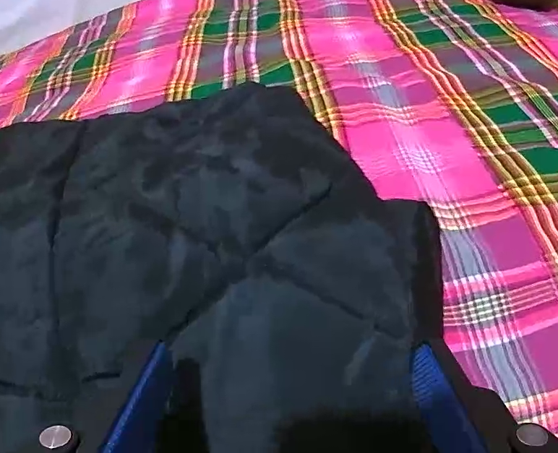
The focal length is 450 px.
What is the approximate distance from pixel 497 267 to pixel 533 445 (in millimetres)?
178

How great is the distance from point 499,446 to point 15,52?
3.249ft

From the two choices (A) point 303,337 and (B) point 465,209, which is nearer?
(A) point 303,337

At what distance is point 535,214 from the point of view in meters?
0.245

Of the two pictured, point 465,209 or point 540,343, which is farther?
point 465,209

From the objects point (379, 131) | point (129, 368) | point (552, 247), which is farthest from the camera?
point (379, 131)

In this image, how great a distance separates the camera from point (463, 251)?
0.788 feet

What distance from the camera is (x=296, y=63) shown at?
44.9cm

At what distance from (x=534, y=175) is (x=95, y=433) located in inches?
11.69

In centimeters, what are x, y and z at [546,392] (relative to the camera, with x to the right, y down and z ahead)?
(12.4, 7.7, 16.9)

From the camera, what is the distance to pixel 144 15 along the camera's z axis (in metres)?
0.683

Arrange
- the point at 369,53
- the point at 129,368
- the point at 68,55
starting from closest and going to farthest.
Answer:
the point at 129,368
the point at 369,53
the point at 68,55

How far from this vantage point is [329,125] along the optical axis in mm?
355

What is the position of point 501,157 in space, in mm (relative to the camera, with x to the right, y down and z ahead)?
(161, -51, 292)

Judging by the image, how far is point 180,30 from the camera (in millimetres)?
597

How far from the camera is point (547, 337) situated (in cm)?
19.0

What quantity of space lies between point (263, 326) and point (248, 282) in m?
0.018

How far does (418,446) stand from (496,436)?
0.045 m

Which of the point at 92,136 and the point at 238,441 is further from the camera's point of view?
the point at 92,136

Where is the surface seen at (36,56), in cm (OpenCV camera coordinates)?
(-43.9, -30.7, 67.8)

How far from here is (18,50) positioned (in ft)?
2.461

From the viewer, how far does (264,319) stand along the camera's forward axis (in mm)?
138

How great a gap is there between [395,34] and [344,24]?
0.241 feet
